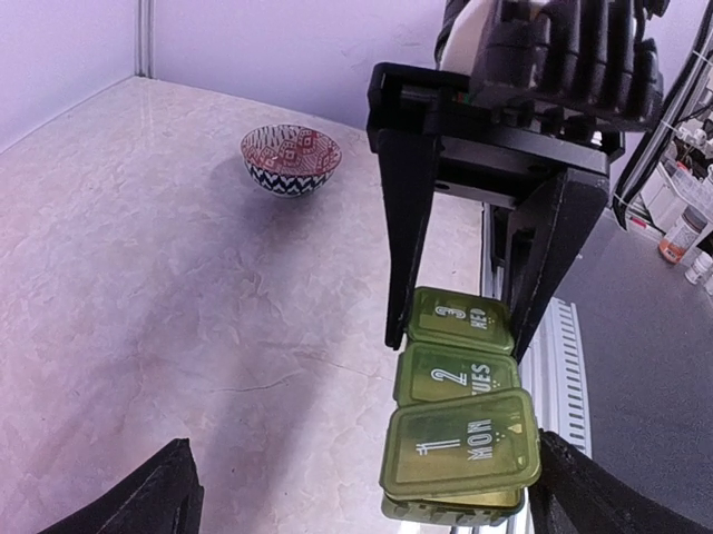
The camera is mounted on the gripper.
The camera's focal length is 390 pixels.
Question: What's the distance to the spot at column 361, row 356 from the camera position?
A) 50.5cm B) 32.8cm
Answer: B

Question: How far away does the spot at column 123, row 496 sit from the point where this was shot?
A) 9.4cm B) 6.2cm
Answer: B

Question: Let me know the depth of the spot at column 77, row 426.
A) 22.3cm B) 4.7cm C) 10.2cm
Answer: A

